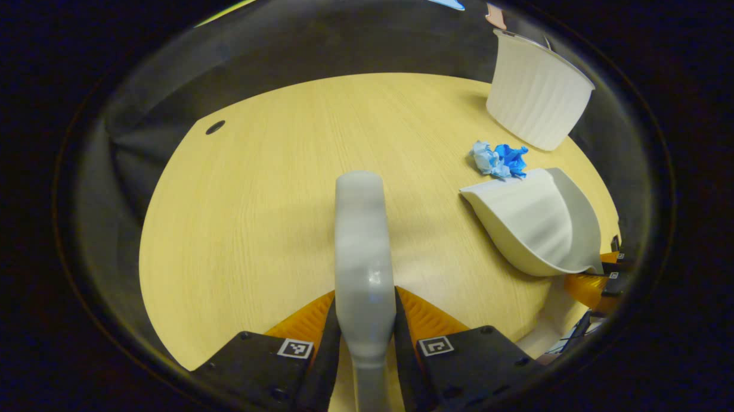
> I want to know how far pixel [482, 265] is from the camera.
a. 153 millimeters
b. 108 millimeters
a. 153 millimeters
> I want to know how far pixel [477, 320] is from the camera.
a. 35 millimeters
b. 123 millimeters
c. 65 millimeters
b. 123 millimeters
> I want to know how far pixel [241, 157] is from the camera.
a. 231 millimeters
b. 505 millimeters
a. 231 millimeters
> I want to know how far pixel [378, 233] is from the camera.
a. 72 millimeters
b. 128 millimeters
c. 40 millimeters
b. 128 millimeters
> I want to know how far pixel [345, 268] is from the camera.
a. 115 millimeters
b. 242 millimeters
a. 115 millimeters
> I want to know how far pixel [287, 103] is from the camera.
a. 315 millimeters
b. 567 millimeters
a. 315 millimeters
